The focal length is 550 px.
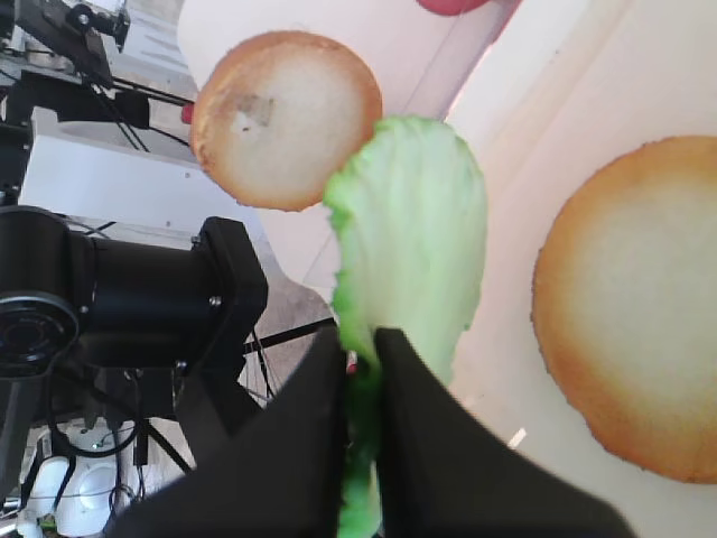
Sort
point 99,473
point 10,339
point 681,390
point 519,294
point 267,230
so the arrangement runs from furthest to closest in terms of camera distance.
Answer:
point 99,473 > point 267,230 > point 10,339 > point 519,294 > point 681,390

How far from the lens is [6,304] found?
331 mm

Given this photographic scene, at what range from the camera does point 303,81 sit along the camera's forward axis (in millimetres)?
265

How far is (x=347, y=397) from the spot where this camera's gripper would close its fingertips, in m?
0.018

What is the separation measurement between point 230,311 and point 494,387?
240mm

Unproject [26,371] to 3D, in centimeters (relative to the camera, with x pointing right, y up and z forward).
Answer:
(-22.2, -7.9, 36.6)

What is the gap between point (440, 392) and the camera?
8.9cm

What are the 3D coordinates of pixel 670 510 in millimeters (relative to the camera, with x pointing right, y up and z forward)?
(97, -82, 174)

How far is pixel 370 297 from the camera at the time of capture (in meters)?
0.118

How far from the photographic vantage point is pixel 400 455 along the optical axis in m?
0.072

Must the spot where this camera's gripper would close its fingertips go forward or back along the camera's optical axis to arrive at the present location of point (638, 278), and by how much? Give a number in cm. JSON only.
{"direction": "forward", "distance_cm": 5.4}

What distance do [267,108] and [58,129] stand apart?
0.755 meters

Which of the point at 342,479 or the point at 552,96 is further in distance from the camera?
the point at 552,96

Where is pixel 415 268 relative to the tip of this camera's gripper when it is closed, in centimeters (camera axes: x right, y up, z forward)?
(1.3, 2.1, 1.0)

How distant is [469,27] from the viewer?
254 mm

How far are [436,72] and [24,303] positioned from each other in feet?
0.913

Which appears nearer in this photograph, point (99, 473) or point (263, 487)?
point (263, 487)

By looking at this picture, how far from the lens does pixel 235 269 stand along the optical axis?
42.4 centimetres

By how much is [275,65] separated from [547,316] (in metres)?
0.164

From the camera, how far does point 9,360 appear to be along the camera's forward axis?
13.84 inches

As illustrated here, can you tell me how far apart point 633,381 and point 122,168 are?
2.956ft

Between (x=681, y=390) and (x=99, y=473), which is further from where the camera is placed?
(x=99, y=473)

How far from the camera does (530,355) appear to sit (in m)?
0.220

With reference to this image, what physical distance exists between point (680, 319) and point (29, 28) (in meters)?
1.212

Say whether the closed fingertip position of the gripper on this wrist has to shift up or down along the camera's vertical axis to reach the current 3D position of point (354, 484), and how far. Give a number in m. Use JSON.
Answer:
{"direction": "down", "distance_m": 0.022}

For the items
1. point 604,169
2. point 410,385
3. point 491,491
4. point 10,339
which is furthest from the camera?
point 10,339

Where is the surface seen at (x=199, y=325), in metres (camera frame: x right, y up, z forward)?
(-0.125, -0.057, 0.424)
